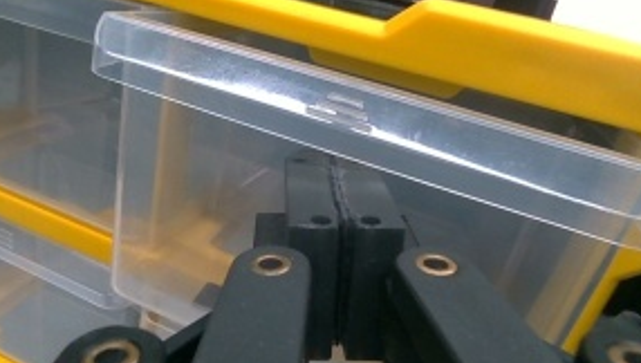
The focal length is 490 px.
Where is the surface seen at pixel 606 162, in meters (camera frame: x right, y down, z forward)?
(0.045, -0.003, 0.080)

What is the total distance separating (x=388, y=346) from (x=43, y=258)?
0.155m

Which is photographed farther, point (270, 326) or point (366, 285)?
point (366, 285)

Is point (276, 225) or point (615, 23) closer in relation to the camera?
point (276, 225)

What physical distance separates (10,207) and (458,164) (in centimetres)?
17.0

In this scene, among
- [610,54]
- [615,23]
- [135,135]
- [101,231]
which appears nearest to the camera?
[610,54]

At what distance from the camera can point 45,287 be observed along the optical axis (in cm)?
19.8

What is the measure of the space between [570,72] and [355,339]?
2.83 inches

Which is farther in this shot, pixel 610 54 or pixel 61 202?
pixel 61 202

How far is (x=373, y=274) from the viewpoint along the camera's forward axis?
3.32 inches

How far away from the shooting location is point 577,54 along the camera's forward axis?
0.105 meters

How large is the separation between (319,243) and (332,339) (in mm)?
19

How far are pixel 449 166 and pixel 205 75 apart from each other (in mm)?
48

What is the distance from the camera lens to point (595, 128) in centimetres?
11.4

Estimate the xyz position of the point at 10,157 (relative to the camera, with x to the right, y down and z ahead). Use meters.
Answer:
(-0.117, -0.009, 0.175)

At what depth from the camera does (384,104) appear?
0.087 m

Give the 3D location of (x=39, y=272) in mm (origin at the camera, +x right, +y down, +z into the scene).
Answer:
(-106, 34, 177)

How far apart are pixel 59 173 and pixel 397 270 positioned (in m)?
0.145

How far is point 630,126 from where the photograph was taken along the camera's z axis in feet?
0.352

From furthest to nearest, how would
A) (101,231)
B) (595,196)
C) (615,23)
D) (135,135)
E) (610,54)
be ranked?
(615,23) → (101,231) → (135,135) → (610,54) → (595,196)

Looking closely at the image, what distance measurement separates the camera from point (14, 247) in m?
0.182

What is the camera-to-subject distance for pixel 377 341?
3.44 inches

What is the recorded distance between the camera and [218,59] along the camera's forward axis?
0.298 ft
